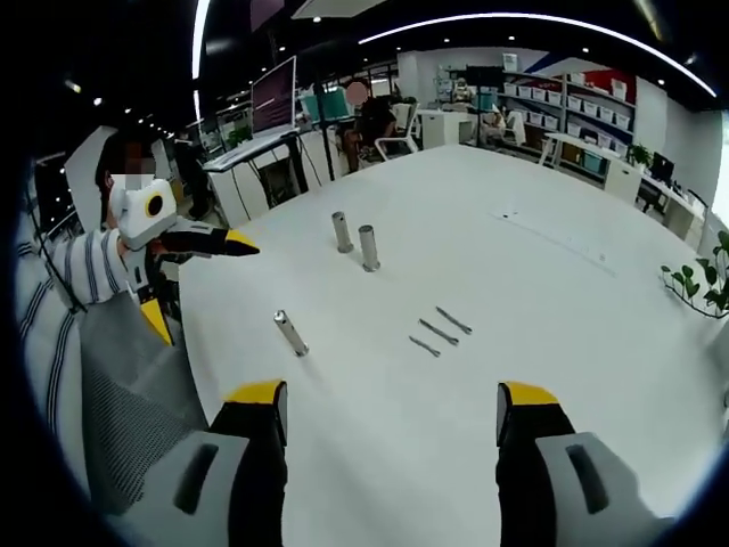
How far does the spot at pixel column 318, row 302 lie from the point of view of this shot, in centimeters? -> 30.7 cm
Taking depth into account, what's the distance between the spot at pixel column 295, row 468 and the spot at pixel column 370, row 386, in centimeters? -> 11.1 cm
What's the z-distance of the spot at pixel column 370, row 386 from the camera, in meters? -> 0.216 m
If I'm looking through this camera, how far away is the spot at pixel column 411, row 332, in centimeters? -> 25.9 cm
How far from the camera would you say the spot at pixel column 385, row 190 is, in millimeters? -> 562 mm
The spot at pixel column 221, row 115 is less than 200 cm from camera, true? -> no
